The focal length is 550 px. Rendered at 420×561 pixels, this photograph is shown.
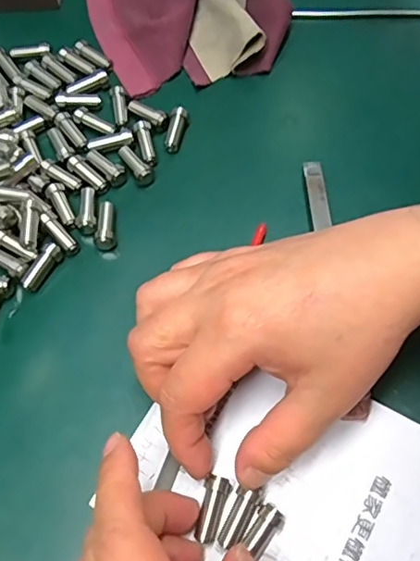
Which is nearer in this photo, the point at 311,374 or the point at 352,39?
the point at 311,374

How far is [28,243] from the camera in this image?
28.7 centimetres

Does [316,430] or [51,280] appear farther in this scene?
[51,280]

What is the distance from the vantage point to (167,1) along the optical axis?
0.35 meters

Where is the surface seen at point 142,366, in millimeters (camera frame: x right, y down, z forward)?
(-28, 36, 231)

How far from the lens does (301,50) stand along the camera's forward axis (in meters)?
0.35

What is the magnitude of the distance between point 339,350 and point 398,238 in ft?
0.17

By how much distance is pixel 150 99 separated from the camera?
34.2 centimetres

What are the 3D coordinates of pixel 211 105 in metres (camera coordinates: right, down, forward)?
(0.001, -0.107, 0.338)

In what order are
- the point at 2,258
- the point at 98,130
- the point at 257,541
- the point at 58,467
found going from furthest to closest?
the point at 98,130 > the point at 2,258 > the point at 58,467 > the point at 257,541

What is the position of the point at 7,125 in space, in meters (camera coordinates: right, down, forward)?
(-0.118, -0.090, 0.322)

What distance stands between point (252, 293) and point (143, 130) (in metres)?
0.15

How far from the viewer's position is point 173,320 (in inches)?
8.81

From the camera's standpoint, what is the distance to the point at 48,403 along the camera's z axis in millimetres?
271

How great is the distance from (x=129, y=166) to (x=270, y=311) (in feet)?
0.50

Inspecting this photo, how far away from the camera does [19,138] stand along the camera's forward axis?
0.32 metres

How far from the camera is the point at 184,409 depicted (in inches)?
8.47

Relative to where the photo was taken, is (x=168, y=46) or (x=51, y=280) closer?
(x=51, y=280)

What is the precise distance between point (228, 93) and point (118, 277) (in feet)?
0.45

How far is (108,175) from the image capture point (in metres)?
0.31

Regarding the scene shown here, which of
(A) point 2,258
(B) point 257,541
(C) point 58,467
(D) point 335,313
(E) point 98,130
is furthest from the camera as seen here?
(E) point 98,130

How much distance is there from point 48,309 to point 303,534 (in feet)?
0.54

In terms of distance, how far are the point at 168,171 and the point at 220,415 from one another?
14.4 centimetres
